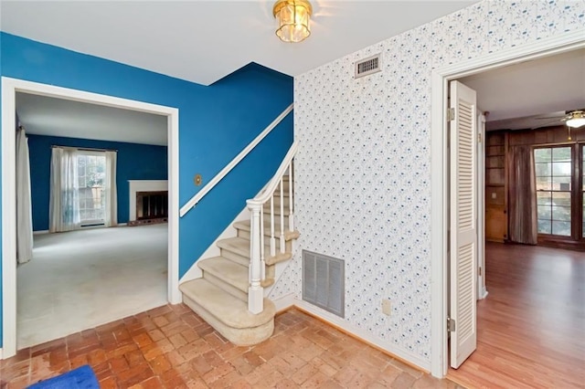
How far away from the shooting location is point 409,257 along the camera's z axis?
2012mm

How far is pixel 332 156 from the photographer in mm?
2561

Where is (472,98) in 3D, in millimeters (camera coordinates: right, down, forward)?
(1406, -755, 2135)

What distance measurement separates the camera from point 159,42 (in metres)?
2.16

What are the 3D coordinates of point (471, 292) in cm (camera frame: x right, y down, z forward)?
(141, 77, 215)

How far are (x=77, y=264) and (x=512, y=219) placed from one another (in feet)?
27.9

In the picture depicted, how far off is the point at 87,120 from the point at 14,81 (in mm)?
3860

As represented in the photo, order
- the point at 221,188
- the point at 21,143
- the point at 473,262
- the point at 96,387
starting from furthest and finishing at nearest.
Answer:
1. the point at 21,143
2. the point at 221,188
3. the point at 473,262
4. the point at 96,387

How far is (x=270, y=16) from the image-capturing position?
1819mm

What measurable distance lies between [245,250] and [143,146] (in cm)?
717

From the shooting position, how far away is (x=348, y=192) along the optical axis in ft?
7.92

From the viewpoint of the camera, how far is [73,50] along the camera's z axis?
2295 millimetres

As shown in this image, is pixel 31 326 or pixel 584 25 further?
pixel 31 326

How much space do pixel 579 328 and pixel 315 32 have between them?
3.52m

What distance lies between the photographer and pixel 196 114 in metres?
3.10

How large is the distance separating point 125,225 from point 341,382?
808cm

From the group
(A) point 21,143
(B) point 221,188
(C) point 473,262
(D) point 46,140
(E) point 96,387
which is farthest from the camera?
(D) point 46,140

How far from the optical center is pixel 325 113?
2.61 meters

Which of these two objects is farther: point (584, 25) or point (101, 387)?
point (101, 387)

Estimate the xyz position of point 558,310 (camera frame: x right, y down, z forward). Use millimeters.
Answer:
(2790, 1225, 2865)

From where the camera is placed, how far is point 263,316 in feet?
7.59

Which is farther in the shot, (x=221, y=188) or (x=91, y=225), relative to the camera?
(x=91, y=225)

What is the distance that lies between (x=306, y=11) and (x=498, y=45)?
115 centimetres
